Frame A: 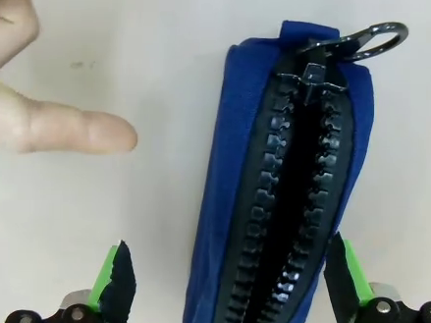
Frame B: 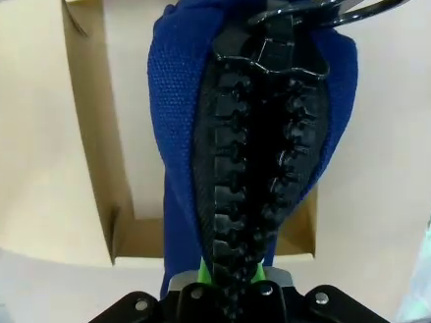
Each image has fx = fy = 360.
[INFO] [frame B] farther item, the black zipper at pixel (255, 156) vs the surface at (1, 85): the surface at (1, 85)
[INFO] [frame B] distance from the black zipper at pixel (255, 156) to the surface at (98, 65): 246 mm
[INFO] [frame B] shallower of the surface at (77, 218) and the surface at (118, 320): the surface at (118, 320)
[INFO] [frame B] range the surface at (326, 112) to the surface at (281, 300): 56 mm
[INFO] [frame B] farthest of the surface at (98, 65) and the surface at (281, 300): the surface at (98, 65)
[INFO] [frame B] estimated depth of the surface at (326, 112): 97 mm
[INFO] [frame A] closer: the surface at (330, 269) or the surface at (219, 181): the surface at (330, 269)
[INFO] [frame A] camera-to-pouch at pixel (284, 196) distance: 155 mm
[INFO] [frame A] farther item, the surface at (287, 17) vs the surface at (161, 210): the surface at (161, 210)
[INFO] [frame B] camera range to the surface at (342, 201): 374 mm
